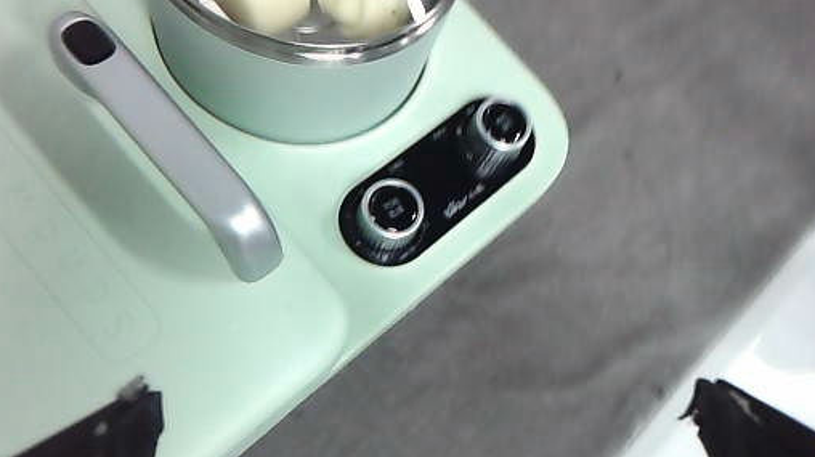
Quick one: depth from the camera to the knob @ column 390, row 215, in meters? 0.372 meters
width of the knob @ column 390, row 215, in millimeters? 34 millimeters
